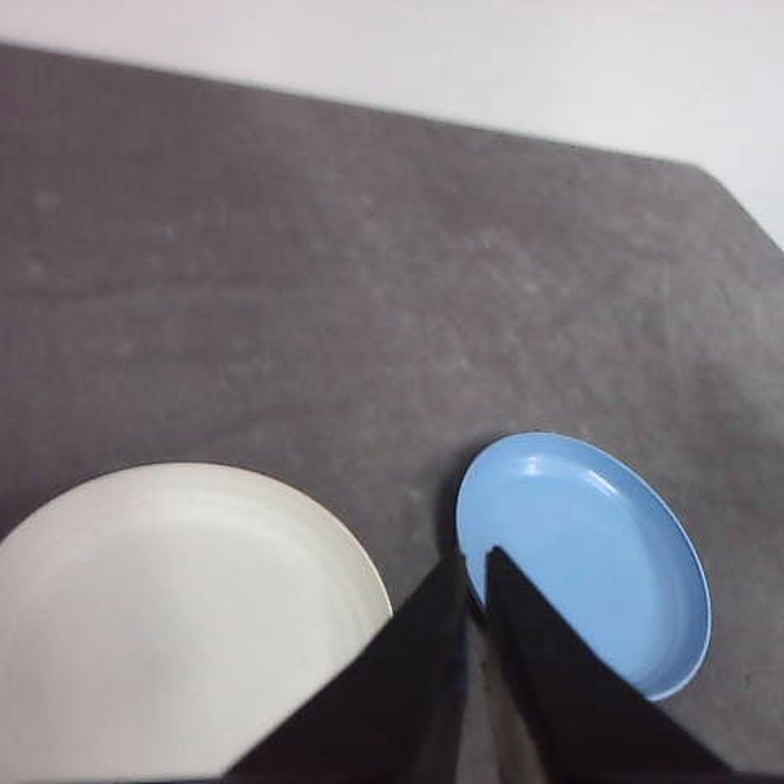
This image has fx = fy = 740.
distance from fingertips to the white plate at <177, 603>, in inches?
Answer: approximately 12.4 inches
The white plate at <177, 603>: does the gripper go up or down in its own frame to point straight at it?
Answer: down
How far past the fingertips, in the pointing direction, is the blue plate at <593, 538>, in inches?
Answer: approximately 14.4 inches
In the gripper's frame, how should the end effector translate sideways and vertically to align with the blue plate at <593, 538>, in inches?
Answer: right by 3.3 inches / down by 8.6 inches
